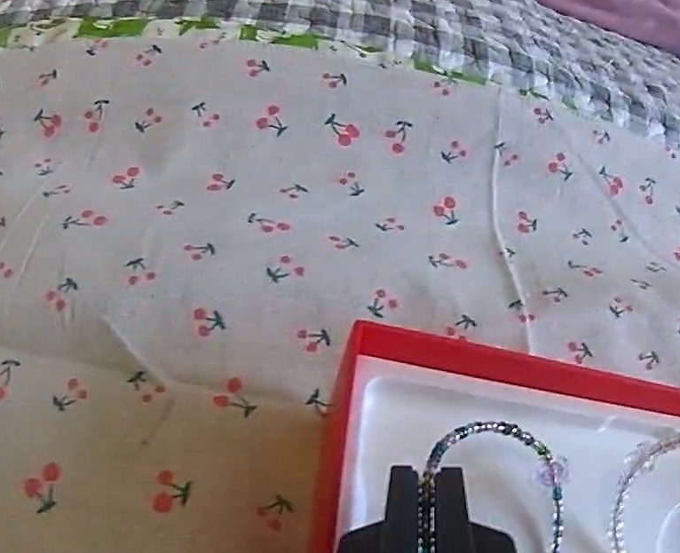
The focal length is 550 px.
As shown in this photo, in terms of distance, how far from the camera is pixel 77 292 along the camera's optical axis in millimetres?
186

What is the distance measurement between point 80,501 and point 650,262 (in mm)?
301

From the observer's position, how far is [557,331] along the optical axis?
22.2 cm

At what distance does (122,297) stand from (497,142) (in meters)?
0.202

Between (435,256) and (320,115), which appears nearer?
(435,256)

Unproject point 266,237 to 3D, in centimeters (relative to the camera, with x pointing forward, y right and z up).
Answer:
(22.1, -3.0, 1.6)

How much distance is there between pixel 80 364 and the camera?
0.179m

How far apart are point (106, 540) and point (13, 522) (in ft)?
0.112

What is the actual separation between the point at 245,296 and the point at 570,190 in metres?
0.190

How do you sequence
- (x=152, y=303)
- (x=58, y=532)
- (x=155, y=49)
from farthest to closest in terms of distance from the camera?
(x=155, y=49) > (x=152, y=303) > (x=58, y=532)

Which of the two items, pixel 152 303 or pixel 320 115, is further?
pixel 320 115

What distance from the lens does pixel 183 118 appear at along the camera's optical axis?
257 millimetres

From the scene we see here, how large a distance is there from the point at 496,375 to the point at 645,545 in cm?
7.6

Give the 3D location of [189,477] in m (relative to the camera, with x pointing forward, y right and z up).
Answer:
(0.159, -0.049, -0.061)

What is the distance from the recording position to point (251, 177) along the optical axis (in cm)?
25.6

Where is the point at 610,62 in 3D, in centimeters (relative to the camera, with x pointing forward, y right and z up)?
(36.7, 20.2, 17.4)

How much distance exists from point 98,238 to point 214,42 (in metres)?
0.127

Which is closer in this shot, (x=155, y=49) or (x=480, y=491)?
(x=480, y=491)

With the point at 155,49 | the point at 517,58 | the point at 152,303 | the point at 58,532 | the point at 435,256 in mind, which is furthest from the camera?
the point at 517,58

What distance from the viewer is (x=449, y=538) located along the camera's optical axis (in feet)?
0.271

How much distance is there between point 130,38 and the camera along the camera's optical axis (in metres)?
0.261

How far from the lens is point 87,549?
0.138 metres

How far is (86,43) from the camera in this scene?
0.848ft
